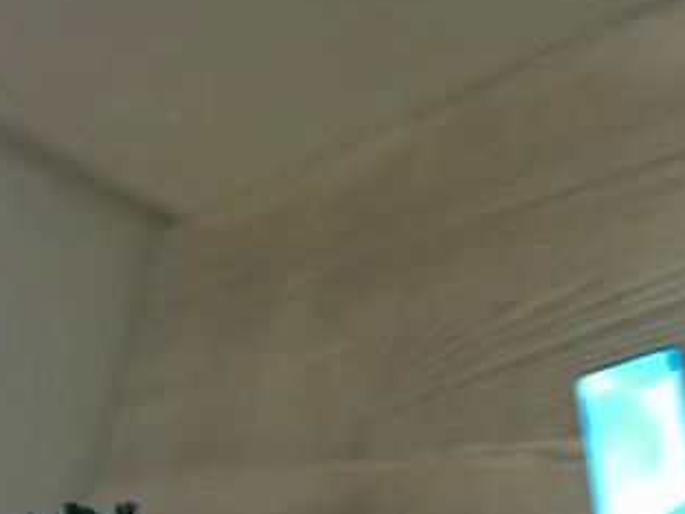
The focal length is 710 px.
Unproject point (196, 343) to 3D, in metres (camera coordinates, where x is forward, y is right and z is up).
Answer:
(0.940, -0.177, -0.110)

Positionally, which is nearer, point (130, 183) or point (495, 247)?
point (495, 247)

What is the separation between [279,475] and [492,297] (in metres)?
0.285

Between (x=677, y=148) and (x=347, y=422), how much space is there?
0.376m

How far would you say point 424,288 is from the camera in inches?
26.03

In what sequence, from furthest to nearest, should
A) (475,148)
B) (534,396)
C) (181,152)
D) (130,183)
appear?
(130,183)
(181,152)
(475,148)
(534,396)

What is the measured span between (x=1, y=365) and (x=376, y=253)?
1.695ft

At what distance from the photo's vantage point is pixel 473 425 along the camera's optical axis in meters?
0.553

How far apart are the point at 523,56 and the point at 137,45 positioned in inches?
15.52

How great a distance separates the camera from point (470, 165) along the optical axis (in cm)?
68.2

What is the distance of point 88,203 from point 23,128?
138mm

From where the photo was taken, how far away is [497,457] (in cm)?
52.3

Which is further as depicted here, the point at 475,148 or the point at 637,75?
the point at 475,148

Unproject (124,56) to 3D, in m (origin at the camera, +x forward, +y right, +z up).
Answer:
(0.805, -0.221, 0.208)

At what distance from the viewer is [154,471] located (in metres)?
0.893

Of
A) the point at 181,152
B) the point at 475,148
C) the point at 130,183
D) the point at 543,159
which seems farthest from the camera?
the point at 130,183

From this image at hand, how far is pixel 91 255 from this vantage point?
3.483ft

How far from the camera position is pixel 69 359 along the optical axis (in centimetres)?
101.2

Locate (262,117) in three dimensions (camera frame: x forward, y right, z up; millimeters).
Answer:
(853, -86, 158)

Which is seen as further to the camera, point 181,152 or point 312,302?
point 181,152

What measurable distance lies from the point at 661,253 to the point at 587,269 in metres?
0.062

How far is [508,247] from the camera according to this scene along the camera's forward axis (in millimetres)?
602

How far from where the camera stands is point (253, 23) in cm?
72.2
